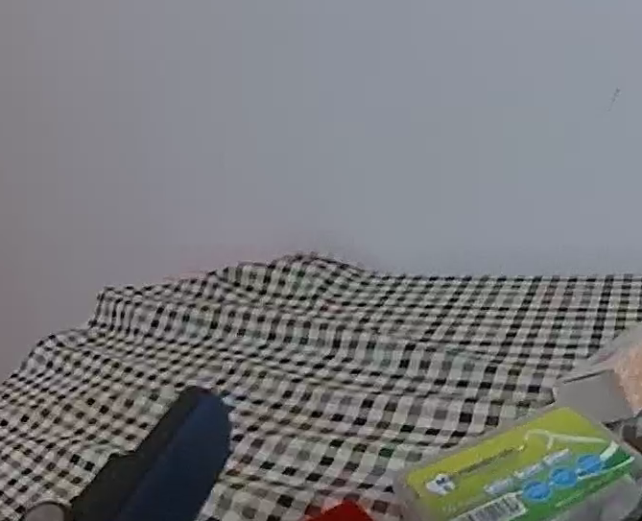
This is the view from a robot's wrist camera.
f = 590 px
distance camera the spot at pixel (65, 396)
Use a full sentence.
The distance from the camera to the spot at pixel (65, 396) is 382 millimetres.
Which one is closer up, the spot at pixel (476, 178) or the spot at pixel (33, 477)? Use a full sentence.
Weighing the spot at pixel (476, 178) against the spot at pixel (33, 477) for camera distance, the nearer is the spot at pixel (33, 477).
From this vantage point, how far off is the spot at pixel (466, 61)? Use a full sentence.
Along the camera's viewing axis, the spot at pixel (466, 61) is 401 millimetres out.
